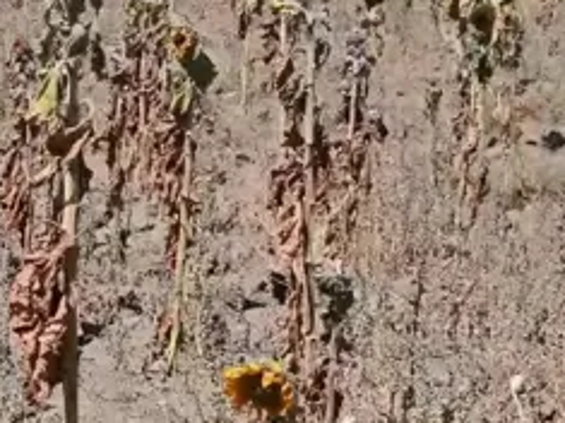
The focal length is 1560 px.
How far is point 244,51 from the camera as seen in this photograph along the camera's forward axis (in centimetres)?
1183

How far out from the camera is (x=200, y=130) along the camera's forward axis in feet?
30.8

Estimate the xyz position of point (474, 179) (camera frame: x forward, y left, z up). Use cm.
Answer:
(824, -100, 17)

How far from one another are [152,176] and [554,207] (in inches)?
89.4

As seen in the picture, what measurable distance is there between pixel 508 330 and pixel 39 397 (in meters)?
2.66

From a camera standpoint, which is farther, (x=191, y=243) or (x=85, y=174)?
(x=191, y=243)

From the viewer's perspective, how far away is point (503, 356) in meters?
5.53

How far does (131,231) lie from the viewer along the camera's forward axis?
24.4 ft

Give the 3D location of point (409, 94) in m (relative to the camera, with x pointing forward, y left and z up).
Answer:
(11.59, -0.93, 0.85)

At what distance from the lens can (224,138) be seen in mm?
9489

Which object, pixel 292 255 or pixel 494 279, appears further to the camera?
pixel 494 279

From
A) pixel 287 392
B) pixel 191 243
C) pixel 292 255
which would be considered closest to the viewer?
pixel 287 392

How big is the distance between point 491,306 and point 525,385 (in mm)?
1087

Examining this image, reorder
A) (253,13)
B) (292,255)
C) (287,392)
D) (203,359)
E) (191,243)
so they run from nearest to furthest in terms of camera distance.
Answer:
1. (287,392)
2. (292,255)
3. (203,359)
4. (191,243)
5. (253,13)

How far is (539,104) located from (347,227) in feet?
16.5

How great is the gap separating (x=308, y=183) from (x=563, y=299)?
8.53 ft

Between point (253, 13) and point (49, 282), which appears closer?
point (49, 282)

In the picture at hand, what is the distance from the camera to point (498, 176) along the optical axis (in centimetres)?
956

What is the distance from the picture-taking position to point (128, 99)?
8.40 m

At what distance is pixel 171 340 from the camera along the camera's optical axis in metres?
5.86

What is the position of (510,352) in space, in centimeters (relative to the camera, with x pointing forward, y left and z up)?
(553, -80, -49)

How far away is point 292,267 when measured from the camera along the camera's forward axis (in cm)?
402

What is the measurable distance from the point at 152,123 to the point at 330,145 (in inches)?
51.7
